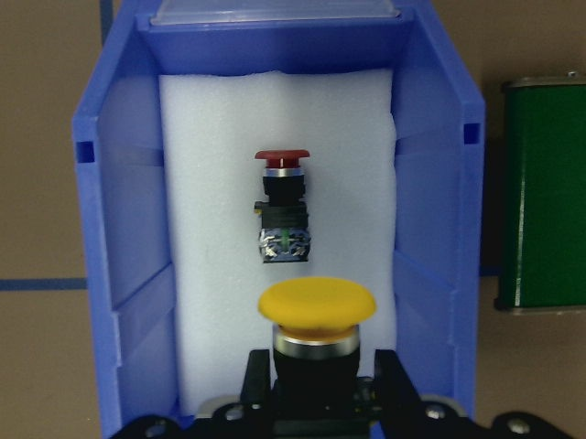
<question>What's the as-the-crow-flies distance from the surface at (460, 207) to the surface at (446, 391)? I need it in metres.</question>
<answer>0.107</answer>
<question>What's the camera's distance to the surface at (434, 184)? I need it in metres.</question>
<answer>0.248</answer>
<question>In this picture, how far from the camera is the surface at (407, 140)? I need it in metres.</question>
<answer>0.291</answer>
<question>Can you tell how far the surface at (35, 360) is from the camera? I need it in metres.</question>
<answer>0.358</answer>
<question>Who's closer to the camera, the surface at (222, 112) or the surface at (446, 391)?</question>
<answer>surface at (446, 391)</answer>
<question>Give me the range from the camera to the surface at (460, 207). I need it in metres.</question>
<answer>0.217</answer>
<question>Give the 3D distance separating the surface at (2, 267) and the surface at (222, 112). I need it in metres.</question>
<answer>0.225</answer>
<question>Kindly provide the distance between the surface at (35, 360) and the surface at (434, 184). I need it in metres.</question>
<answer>0.349</answer>
